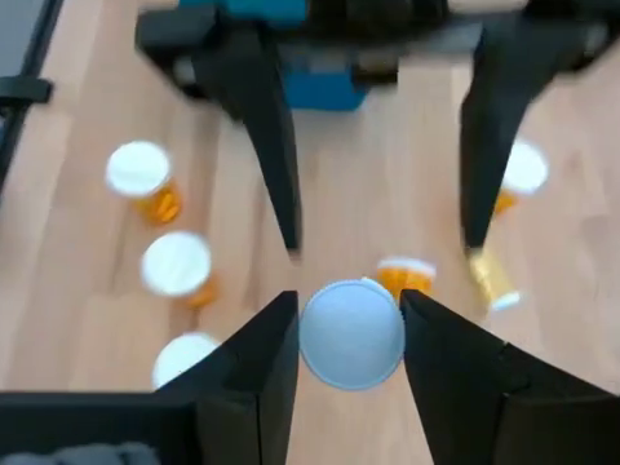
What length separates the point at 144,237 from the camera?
0.356m

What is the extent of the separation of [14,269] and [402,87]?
0.394 meters

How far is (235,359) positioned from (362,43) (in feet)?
0.457

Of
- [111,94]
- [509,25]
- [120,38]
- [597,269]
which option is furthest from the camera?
[120,38]

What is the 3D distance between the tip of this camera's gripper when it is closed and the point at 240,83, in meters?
0.092

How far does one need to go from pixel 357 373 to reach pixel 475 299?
288mm

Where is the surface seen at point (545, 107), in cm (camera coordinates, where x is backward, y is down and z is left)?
(-43.6, -12.9, -24.5)

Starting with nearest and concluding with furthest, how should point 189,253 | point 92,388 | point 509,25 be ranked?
point 509,25 → point 189,253 → point 92,388

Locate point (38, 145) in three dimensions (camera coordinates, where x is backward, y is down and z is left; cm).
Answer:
(-38.2, -8.0, 25.1)

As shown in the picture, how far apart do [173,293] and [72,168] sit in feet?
0.613

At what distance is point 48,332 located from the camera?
0.322m

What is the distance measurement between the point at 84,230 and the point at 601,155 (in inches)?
19.41

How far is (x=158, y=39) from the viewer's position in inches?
5.97

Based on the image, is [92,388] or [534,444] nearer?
[534,444]

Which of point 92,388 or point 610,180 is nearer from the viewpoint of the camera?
point 92,388

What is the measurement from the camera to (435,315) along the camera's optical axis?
8.8 cm

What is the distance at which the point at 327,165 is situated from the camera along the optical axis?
0.393m

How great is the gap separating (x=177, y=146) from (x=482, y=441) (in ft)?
1.235

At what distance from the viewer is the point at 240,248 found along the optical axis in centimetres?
35.8

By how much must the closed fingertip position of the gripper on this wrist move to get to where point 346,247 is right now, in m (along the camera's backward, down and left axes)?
(-0.256, -0.006, -0.022)

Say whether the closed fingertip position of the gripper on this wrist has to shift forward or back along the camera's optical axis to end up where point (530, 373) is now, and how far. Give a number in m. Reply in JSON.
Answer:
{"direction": "back", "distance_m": 0.046}

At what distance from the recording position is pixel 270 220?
0.369 meters

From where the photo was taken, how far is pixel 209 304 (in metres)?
0.339

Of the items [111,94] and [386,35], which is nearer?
[386,35]

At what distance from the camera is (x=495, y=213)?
38.3 centimetres

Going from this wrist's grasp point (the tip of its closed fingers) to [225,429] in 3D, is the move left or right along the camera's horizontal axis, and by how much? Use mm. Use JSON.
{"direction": "left", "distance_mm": 19}

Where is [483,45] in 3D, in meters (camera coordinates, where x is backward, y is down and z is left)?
(-0.156, -0.069, -0.065)
